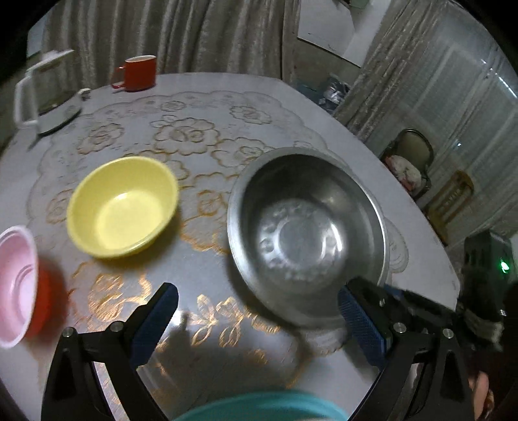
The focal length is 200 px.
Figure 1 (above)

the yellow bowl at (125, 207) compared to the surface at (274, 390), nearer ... the surface at (274, 390)
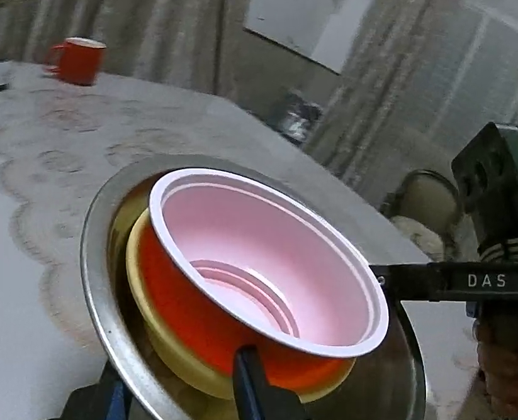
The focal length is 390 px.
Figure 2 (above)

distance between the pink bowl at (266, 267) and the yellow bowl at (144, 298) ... 10.4 cm
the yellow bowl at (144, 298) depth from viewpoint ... 12.2 cm
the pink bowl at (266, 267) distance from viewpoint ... 21.7 cm
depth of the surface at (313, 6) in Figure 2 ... 278.6 cm
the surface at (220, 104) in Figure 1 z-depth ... 37.0 cm
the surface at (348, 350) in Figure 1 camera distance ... 16.8 cm
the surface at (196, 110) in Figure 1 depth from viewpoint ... 33.0 cm
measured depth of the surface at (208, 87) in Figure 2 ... 204.3 cm
